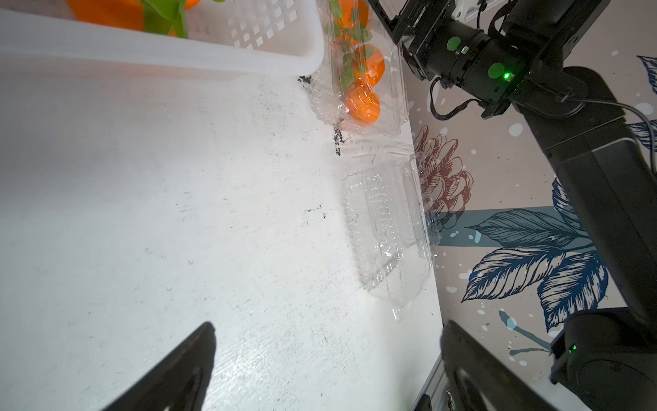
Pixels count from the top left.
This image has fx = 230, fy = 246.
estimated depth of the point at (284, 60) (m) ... 0.169
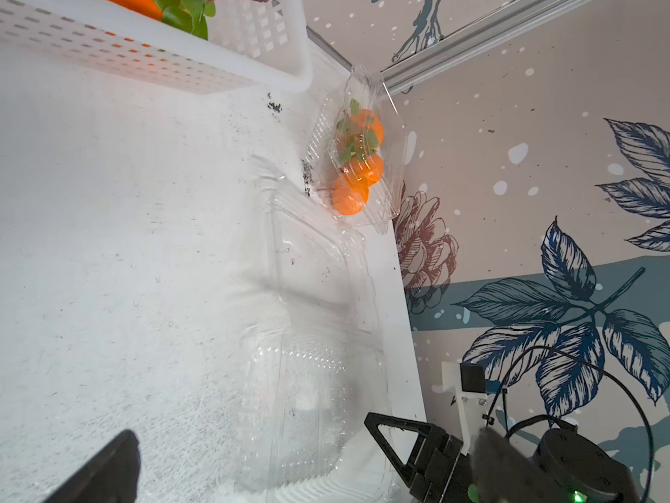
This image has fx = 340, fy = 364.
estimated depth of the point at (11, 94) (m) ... 0.191
